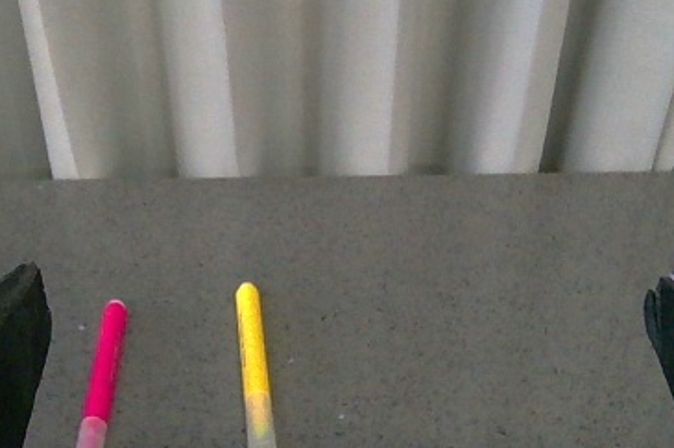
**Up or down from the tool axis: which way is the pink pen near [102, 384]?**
down

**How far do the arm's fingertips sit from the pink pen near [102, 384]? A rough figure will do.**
38 centimeters

